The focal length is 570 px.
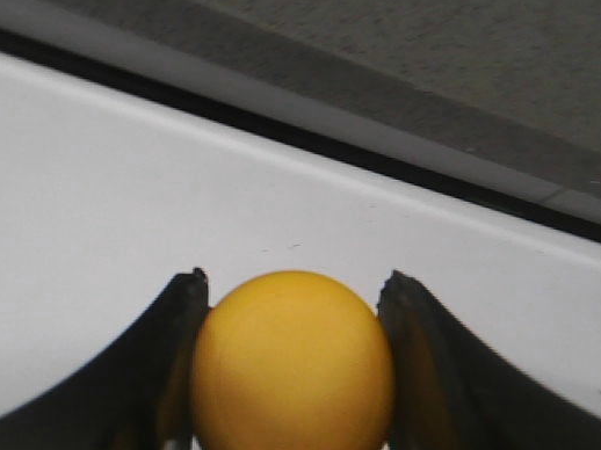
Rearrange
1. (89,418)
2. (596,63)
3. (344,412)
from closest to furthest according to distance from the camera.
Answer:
(89,418) → (344,412) → (596,63)

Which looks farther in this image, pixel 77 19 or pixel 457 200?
pixel 457 200

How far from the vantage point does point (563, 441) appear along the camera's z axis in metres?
0.067

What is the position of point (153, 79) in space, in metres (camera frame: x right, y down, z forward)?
(-0.089, -0.088, 0.338)

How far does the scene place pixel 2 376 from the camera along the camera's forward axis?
27.3cm

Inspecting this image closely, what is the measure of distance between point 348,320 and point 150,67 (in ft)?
0.854

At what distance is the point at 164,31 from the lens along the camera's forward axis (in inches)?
11.21

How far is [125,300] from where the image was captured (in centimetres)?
30.1

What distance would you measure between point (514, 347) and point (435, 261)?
70 mm

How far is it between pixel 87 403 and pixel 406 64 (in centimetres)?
25.1

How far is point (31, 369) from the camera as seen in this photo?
278 mm

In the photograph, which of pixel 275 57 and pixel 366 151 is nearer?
pixel 275 57

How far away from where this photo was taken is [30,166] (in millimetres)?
308

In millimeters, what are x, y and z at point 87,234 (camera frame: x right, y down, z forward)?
(-114, 5, 306)

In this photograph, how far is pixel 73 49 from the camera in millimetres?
322

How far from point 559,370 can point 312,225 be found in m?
0.179

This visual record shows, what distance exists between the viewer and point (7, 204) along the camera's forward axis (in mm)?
298

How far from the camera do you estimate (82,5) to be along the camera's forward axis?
27.7 centimetres

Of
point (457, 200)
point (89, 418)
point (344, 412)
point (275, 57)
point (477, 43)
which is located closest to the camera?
point (89, 418)

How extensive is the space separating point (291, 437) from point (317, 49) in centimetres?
21.5

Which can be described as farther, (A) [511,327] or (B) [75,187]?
(A) [511,327]

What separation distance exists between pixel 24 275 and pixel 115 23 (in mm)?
136

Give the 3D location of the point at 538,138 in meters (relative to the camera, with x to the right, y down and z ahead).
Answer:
(0.128, -0.047, 0.306)
